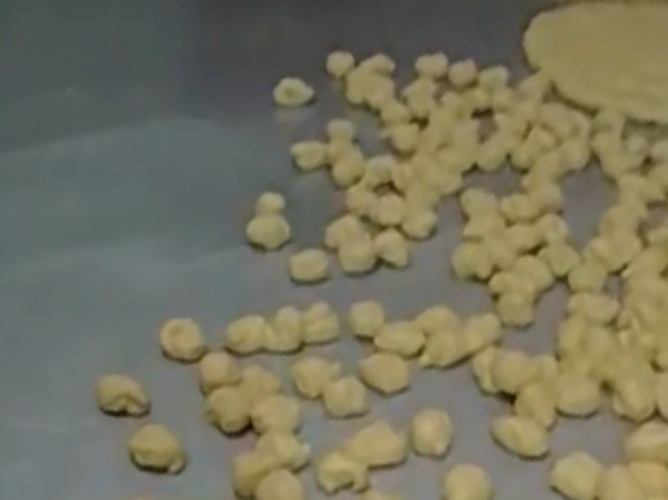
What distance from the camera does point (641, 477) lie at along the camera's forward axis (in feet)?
2.446

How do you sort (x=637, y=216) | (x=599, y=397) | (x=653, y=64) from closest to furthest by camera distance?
(x=599, y=397)
(x=637, y=216)
(x=653, y=64)

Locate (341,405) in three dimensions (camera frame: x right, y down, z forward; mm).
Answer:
(6, 116, 831)

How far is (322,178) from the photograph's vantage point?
3.543 feet

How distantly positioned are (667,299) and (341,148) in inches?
14.52

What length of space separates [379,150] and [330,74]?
17.1 cm

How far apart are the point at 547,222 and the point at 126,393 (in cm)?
41.5

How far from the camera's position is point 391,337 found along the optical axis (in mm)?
885

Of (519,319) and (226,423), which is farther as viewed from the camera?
(519,319)

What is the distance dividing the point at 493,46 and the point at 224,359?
78.6 centimetres

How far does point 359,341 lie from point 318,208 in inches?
7.15

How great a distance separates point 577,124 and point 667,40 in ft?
0.862

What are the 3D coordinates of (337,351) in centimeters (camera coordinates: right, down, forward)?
(0.3, 8.0, 87.4)

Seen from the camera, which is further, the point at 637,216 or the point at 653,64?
the point at 653,64

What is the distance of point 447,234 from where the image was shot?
1005 mm

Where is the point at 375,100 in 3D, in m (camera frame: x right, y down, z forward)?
(0.046, -0.162, 1.218)

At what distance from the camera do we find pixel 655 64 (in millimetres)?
1267

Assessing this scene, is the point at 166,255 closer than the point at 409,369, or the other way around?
the point at 409,369

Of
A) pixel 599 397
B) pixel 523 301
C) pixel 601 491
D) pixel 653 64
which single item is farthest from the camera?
pixel 653 64

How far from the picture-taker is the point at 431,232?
1.011 m

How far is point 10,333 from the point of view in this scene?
91.8cm

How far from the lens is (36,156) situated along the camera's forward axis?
3.961ft

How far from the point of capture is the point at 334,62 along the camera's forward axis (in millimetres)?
1264
